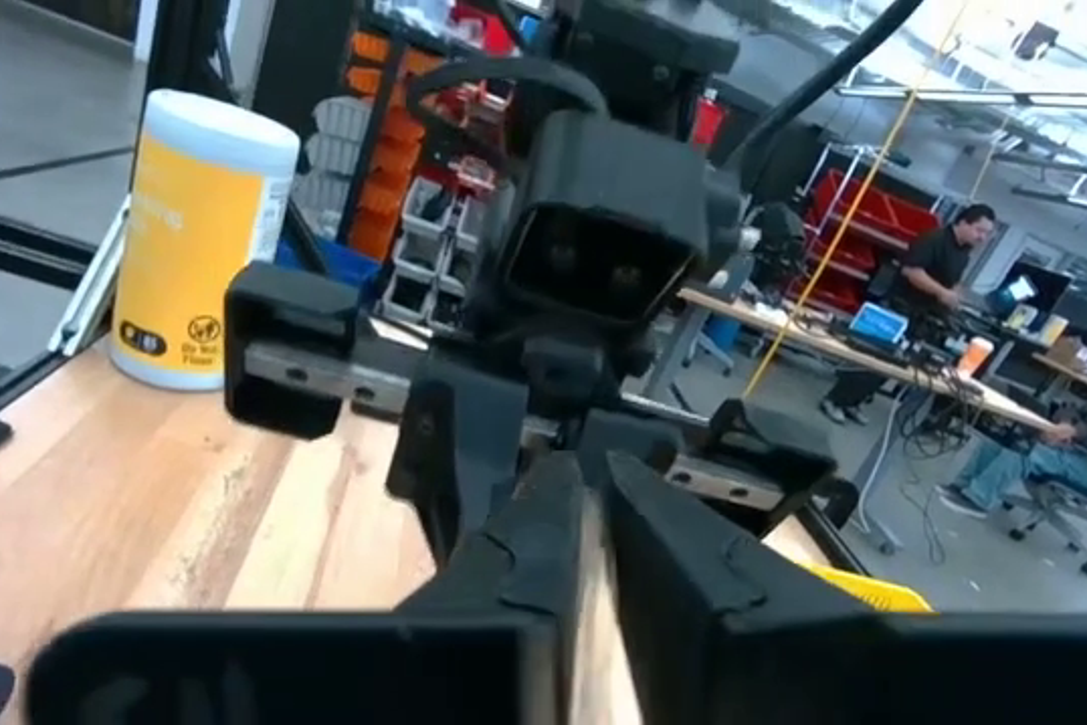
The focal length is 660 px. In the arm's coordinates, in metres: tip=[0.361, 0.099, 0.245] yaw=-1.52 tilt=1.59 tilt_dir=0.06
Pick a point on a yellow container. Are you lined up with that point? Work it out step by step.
Yellow container: pixel (199, 239)
Going straight down, the gripper lands: below the picture
Gap right in the picture ≈ -0.228 m
Gap up in the picture ≈ 0.377 m
Picture right, in the arm's axes = (cos(yaw), sin(yaw)) = (cos(-1.52), sin(-1.52)) = (0.051, -0.999)
Picture up, in the arm's axes = (-sin(yaw), cos(yaw)) = (0.999, 0.051)
Move = gap right · picture right + gap up · picture up = -0.228 · (0.051, -0.999) + 0.377 · (0.999, 0.051) = (0.365, 0.247) m
Goal = tip + move = (0.361, 0.099) + (0.365, 0.247) = (0.726, 0.346) m
Distance to move = √(0.365² + 0.247²) = 0.441 m
Lined up (within 0.02 m)? 0.441 ≥ 0.02, so no
